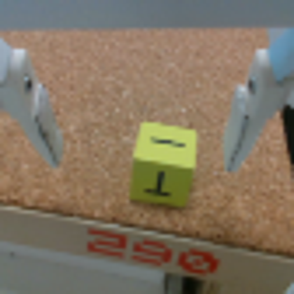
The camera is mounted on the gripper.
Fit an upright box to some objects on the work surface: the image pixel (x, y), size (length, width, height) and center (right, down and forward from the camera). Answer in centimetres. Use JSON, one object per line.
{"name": "yellow cube", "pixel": [162, 155], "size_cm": [3.4, 3.3, 3.5], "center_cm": [0.9, 1.2, 21.8]}

